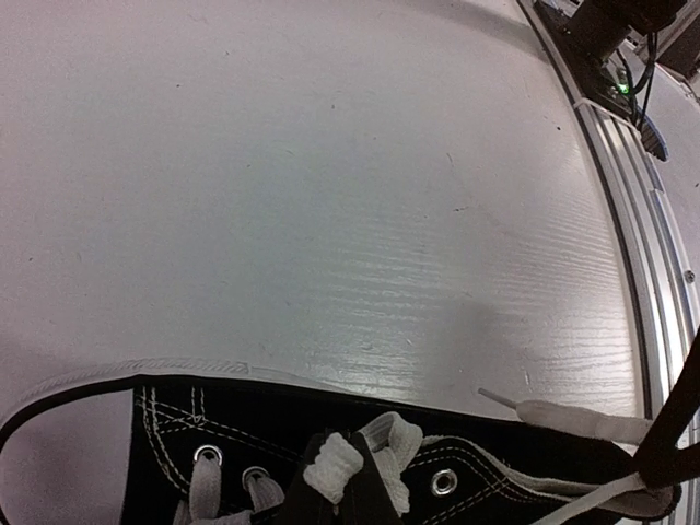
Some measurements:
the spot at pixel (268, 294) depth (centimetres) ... 14.9
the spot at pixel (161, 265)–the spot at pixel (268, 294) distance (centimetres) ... 4.7
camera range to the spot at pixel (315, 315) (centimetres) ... 15.0
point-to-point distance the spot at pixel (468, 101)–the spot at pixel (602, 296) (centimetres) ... 16.0
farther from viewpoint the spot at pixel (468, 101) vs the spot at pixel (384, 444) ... spot at pixel (468, 101)
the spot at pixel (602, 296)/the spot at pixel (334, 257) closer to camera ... spot at pixel (334, 257)
